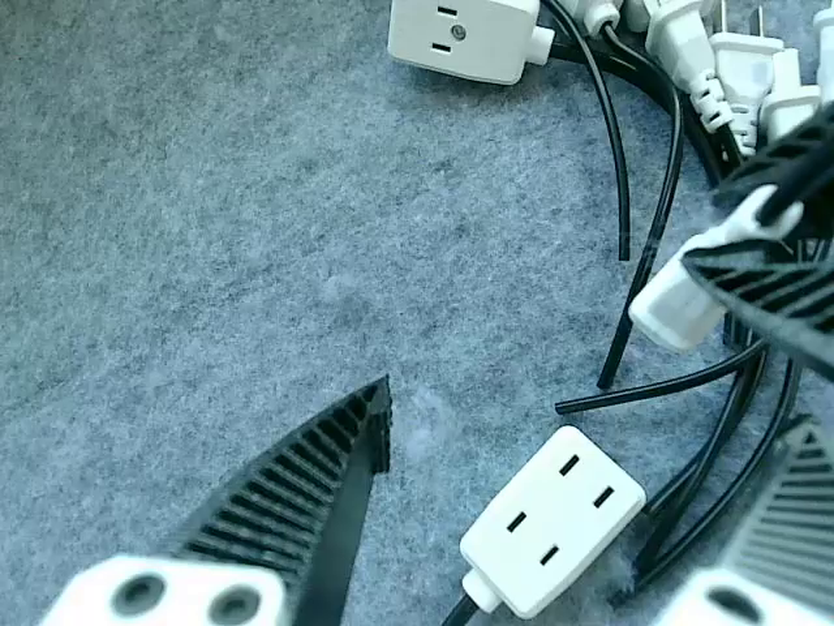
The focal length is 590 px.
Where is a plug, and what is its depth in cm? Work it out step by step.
Position in the image: (560, 511)
Edges: (475, 602), (609, 459)
Apparent span = √((609 - 475)² + (602 - 459)²) = 196 px
Actual span ≈ 5.4 cm
Distance = focal length · actual span / apparent span = 590 · 5.4 / 196 = 16.3 cm
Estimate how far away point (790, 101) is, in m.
0.168
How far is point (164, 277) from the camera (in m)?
0.233
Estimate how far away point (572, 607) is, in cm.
17.0
